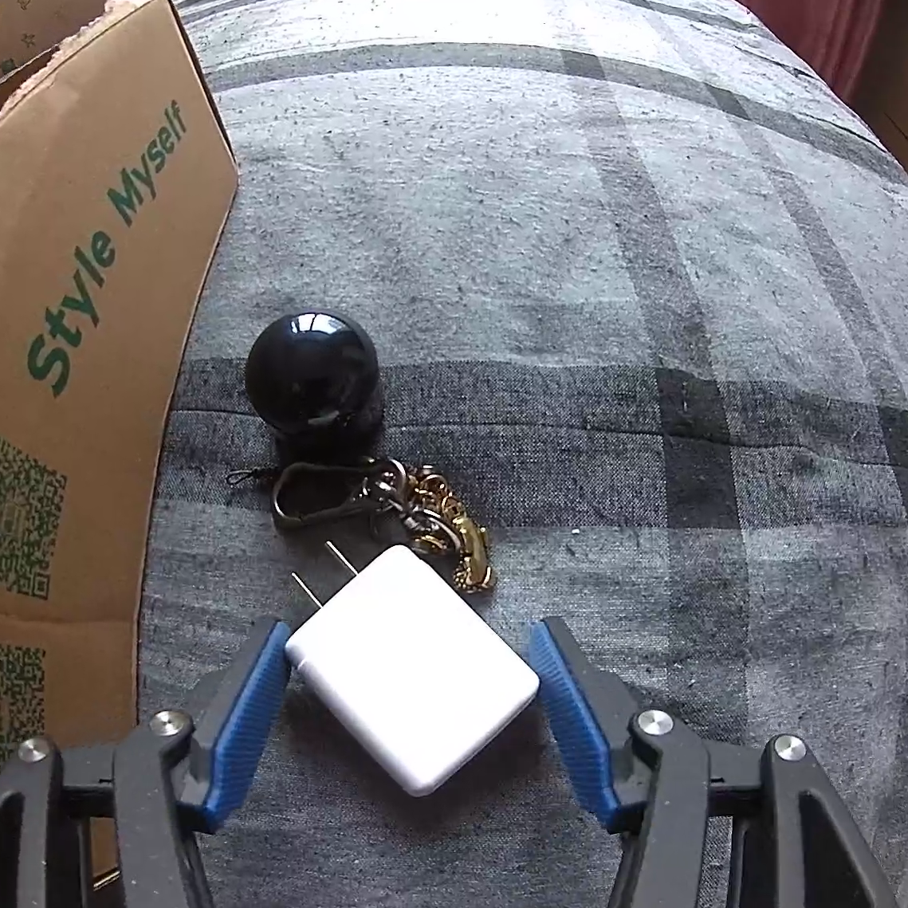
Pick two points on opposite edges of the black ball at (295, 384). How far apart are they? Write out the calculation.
Actual size ~ 3.7 cm
Edge pixels: (246, 386), (379, 381)
Size in pixels = sqrt((379 - 246)**2 + (386 - 381)**2) = 133 px
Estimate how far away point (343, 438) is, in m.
0.14
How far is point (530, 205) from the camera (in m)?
0.18
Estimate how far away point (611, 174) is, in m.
0.18
